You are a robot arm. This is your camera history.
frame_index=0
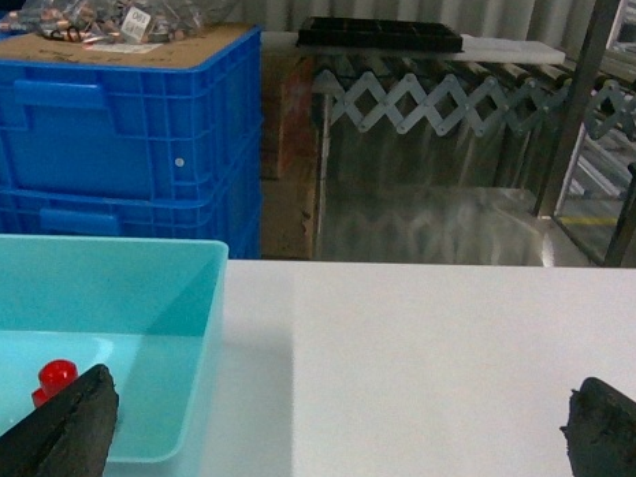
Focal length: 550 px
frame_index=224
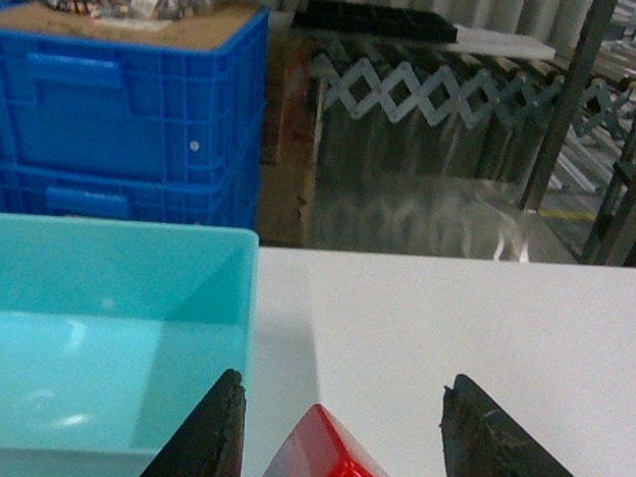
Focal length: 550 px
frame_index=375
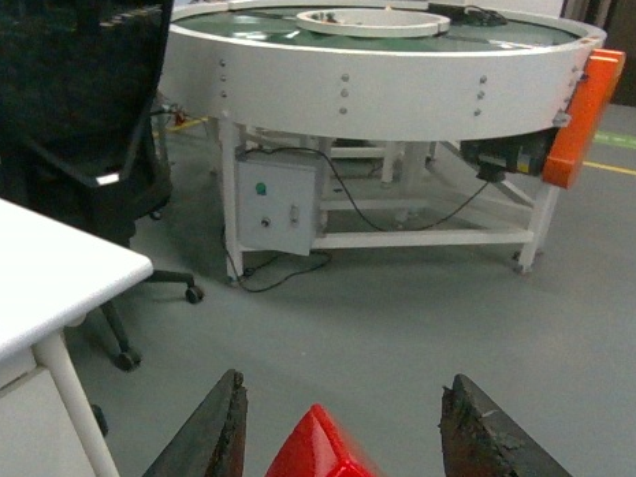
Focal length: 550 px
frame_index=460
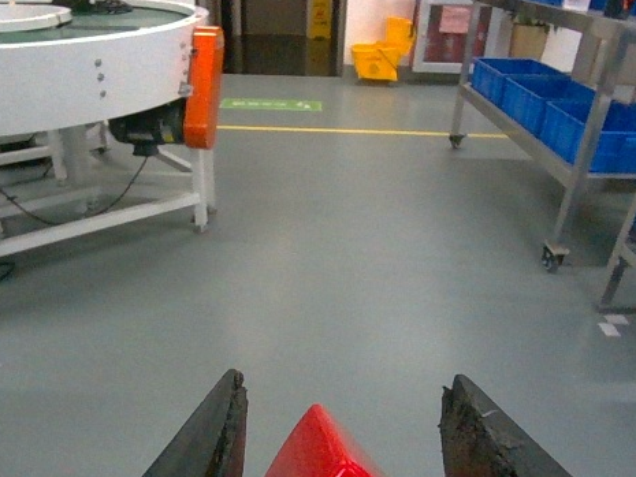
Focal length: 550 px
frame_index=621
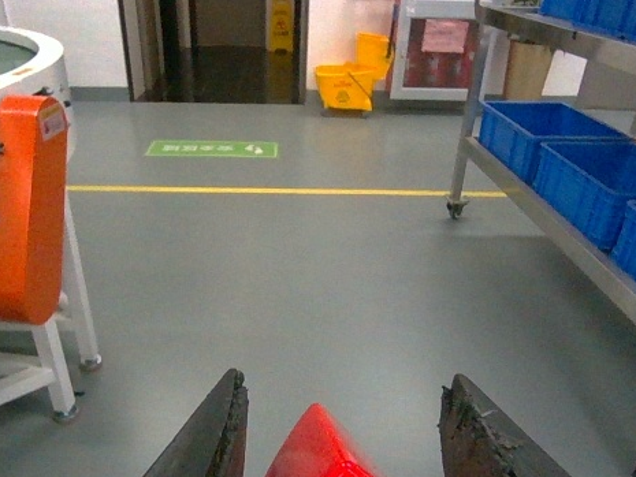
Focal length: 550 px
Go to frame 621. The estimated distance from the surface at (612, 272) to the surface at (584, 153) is 63 cm.
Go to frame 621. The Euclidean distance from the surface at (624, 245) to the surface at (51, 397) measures 150 cm.
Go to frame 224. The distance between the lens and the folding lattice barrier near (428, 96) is 157 cm.
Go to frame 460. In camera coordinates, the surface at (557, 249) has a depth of 215 cm.
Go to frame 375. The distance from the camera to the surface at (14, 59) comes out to 117 cm.
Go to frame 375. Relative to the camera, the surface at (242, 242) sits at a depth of 191 cm.
